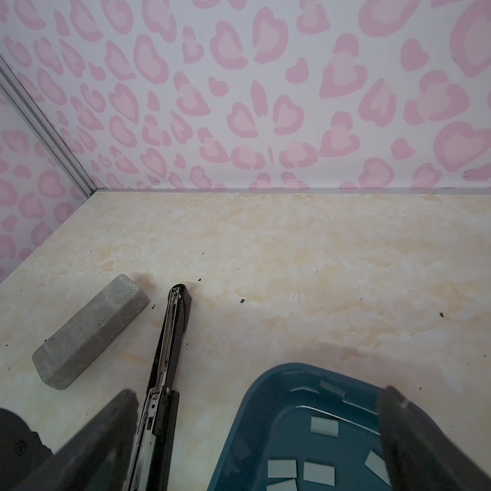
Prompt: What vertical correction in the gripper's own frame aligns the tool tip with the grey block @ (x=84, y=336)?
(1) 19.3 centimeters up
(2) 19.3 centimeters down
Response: (2) 19.3 centimeters down

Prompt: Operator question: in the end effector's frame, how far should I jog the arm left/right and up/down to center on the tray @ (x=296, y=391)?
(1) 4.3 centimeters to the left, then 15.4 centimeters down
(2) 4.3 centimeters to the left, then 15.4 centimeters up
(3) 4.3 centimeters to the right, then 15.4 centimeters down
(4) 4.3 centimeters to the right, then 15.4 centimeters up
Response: (3) 4.3 centimeters to the right, then 15.4 centimeters down

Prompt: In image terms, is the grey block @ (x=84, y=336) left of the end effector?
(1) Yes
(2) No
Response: (1) Yes

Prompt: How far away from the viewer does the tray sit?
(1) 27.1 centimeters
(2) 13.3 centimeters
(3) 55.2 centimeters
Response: (1) 27.1 centimeters

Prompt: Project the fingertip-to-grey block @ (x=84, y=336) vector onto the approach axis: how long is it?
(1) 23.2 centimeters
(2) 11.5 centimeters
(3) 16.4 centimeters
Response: (1) 23.2 centimeters

